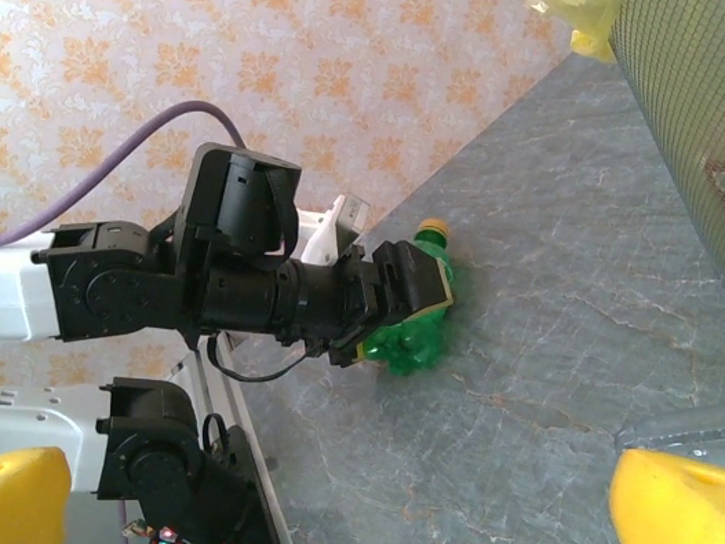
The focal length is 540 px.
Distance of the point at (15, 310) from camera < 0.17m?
No.
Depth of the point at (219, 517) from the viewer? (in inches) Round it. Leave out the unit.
16
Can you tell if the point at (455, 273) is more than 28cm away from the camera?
Yes.
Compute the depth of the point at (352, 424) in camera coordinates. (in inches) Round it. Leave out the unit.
18
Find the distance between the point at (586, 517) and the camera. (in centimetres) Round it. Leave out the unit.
30
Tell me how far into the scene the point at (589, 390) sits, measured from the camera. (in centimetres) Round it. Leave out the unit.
35
